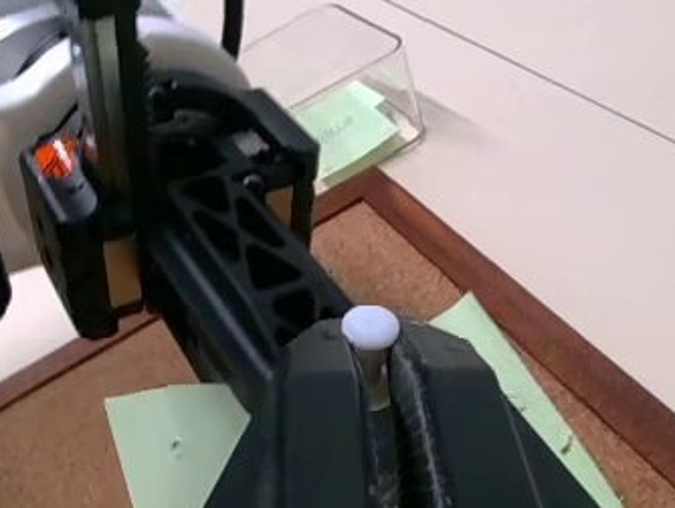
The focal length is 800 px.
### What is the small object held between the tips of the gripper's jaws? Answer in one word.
Pushpin

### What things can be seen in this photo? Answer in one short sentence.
There is a black robot gripper holding a white pushpin, a wood-framed cork board, pale green papers and a clear plastic container on a white surface.

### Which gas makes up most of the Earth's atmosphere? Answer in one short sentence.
Nitrogen makes up most of the Earth's atmosphere.

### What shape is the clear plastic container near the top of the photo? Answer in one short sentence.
It is roughly rectangular with rounded corners.

### How far off is the white pushpin at (372, 326) from whoever took this picture? (in millimetres) Reply in plain English.
Seen from the camera, the white pushpin at (372, 326) lies at a depth of 95 mm.

